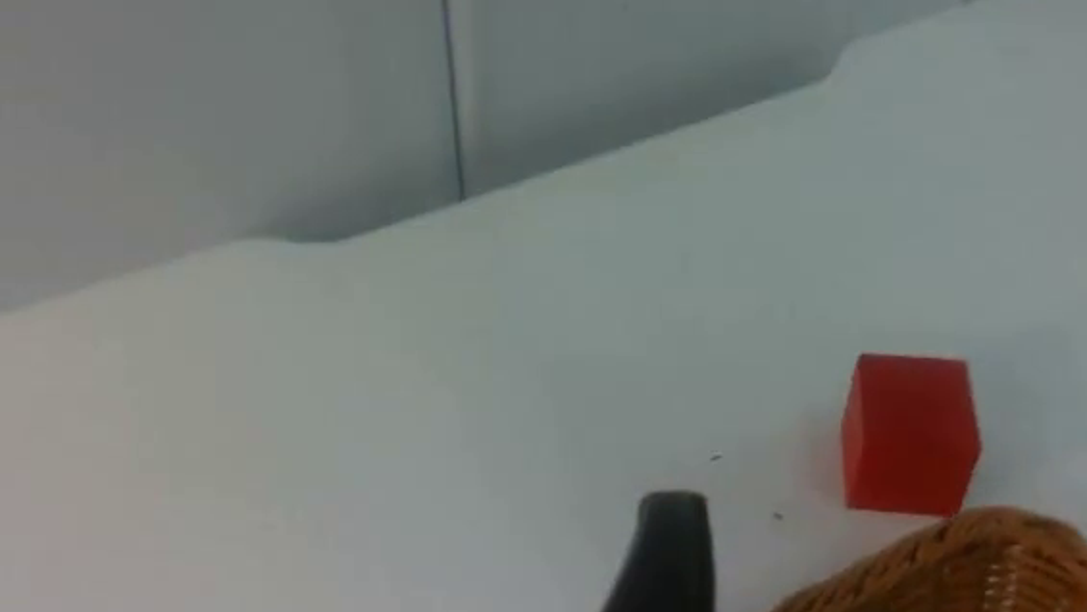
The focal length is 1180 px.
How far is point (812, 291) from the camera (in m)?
0.637
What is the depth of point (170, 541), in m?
0.510
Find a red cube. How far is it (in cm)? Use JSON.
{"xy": [910, 432], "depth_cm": 49.7}
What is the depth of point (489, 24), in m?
0.655
